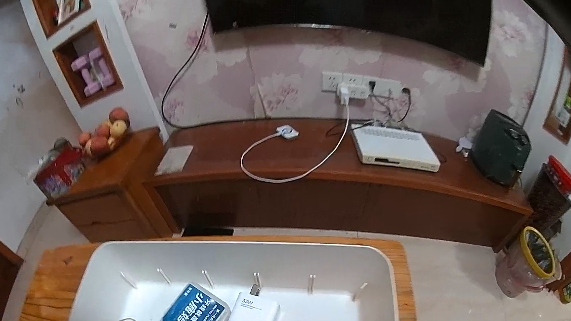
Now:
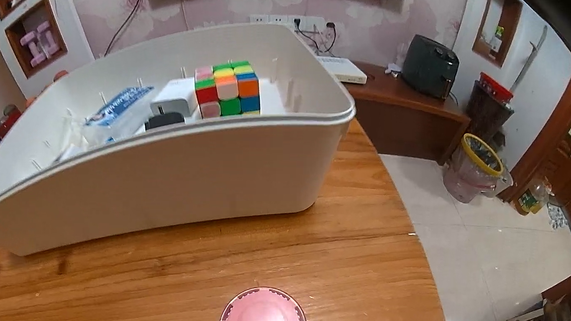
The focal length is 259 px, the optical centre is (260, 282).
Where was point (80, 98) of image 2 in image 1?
[137, 267]
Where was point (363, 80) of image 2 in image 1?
[436, 168]
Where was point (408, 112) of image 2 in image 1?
[474, 204]
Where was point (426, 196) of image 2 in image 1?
[475, 292]
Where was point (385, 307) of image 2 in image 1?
out of view
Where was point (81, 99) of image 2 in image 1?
[137, 267]
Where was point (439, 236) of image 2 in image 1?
out of view
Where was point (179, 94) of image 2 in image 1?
out of view
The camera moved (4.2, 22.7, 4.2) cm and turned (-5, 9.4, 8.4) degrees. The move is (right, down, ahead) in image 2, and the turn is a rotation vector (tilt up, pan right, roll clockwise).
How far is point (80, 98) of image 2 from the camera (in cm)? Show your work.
In image 1: (137, 267)
Lens distortion: too large to triangulate
Depth ≈ 21.2 cm
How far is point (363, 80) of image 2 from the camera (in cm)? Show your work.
In image 1: (436, 168)
Lens distortion: too large to triangulate
Depth ≈ 71.2 cm
